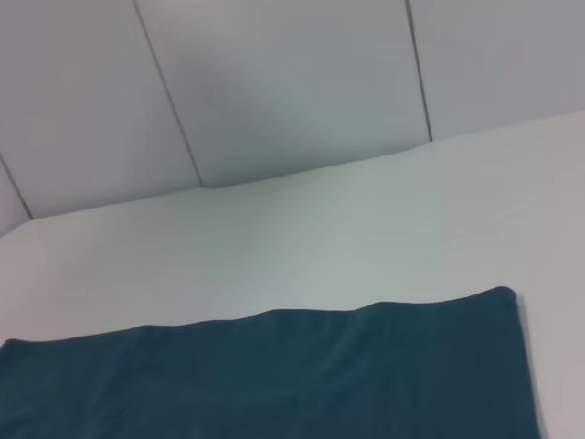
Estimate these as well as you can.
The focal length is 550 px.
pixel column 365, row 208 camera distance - 69.9 cm
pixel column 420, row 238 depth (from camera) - 59.1 cm
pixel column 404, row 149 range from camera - 84.8 cm
